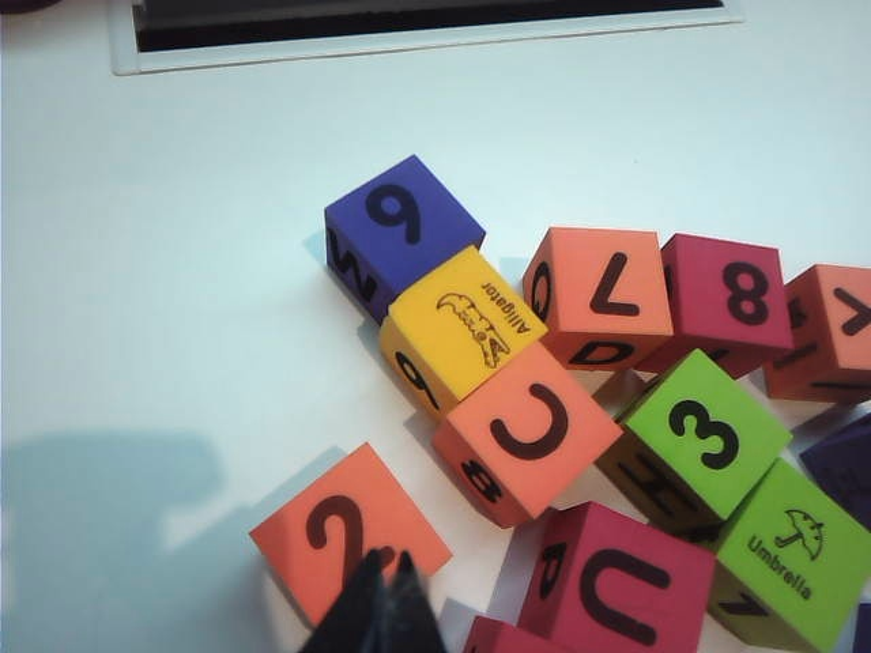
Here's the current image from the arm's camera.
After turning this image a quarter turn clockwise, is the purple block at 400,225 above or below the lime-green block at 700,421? above
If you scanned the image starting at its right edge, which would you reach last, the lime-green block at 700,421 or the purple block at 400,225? the purple block
